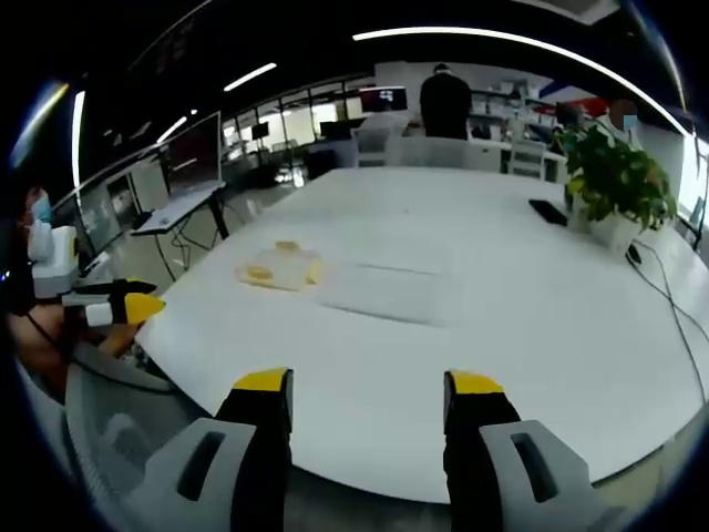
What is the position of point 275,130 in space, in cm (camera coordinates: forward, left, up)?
(464.9, 212.5, 335.1)

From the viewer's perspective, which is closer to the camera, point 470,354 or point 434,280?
point 470,354

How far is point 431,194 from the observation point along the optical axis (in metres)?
0.705

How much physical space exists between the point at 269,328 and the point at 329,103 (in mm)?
5905

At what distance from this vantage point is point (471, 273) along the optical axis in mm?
365

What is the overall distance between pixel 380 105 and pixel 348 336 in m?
3.531

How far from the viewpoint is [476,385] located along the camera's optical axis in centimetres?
8.3

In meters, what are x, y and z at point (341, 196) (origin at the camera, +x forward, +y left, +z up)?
(0.769, 0.074, 0.247)

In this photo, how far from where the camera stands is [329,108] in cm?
460.9

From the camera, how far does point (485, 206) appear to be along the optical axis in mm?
596

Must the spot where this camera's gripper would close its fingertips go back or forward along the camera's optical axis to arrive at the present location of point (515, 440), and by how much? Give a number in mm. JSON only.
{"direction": "back", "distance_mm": 80}

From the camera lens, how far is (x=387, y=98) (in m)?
2.733

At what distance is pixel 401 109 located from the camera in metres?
2.805

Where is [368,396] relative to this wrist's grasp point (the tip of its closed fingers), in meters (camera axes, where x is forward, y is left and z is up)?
(0.094, 0.006, -0.078)

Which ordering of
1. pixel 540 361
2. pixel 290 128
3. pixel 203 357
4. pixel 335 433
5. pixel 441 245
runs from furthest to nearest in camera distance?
pixel 290 128
pixel 441 245
pixel 203 357
pixel 540 361
pixel 335 433

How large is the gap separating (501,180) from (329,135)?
503.2cm

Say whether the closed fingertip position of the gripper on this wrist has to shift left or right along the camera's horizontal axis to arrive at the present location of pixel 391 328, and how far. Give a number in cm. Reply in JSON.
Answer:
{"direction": "right", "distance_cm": 2.5}

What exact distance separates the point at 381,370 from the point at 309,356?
91 mm

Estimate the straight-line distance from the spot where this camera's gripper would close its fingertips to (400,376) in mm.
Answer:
129

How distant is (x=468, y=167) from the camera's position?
3.431 ft

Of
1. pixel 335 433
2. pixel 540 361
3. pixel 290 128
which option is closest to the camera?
pixel 335 433

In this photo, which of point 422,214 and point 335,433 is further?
point 422,214

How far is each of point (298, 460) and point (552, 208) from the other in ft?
2.767

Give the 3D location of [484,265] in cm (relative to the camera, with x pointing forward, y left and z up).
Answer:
(37.9, -21.5, 0.7)

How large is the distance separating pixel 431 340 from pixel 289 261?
315 millimetres

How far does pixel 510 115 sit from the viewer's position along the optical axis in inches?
137.21
